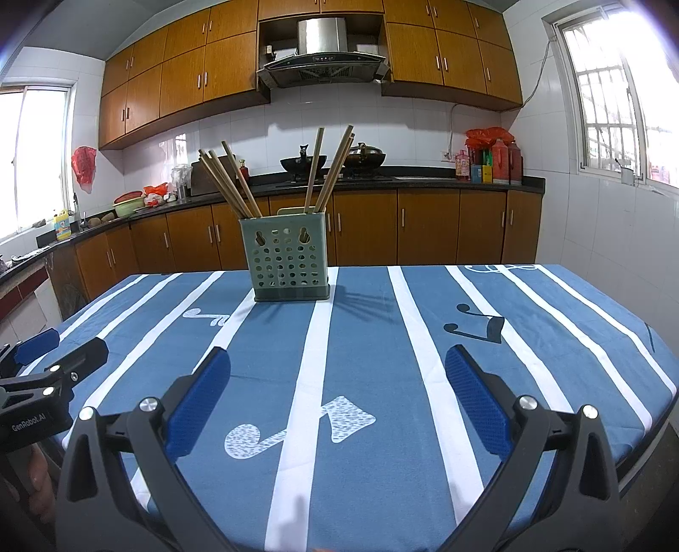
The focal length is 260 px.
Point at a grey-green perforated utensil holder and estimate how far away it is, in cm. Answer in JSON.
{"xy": [286, 254], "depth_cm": 40.2}
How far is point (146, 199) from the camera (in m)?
1.769
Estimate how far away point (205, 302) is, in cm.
43.6
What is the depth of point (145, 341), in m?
0.317
